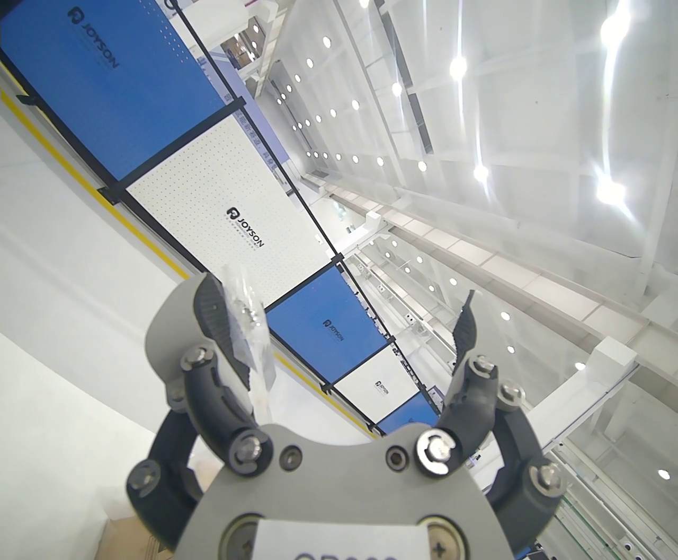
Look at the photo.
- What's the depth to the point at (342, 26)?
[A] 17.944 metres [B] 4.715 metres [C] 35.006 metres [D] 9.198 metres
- D
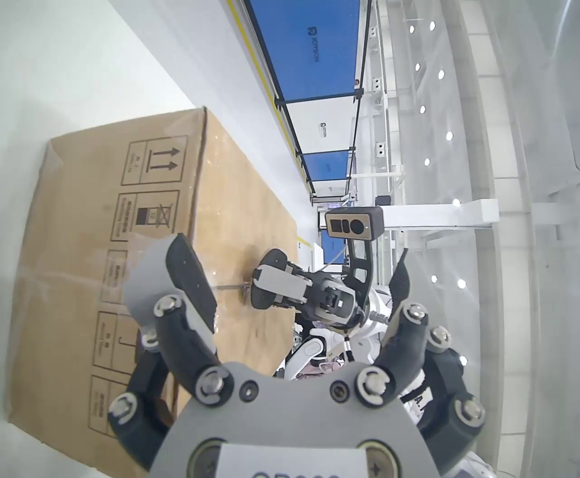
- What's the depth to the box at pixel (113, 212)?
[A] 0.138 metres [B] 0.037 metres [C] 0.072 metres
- A
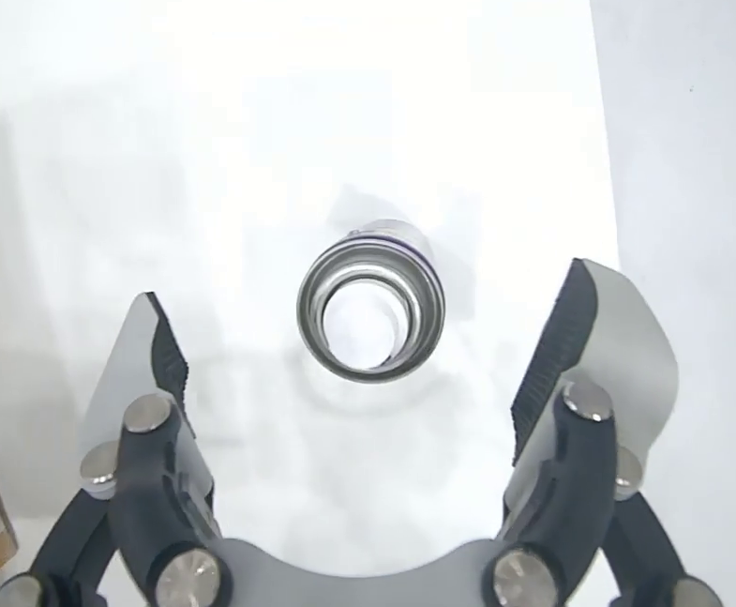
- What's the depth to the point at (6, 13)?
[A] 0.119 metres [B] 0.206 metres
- B
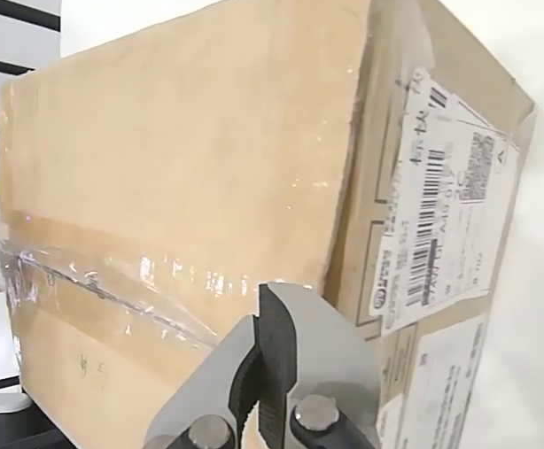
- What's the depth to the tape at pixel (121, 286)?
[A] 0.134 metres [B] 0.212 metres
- B
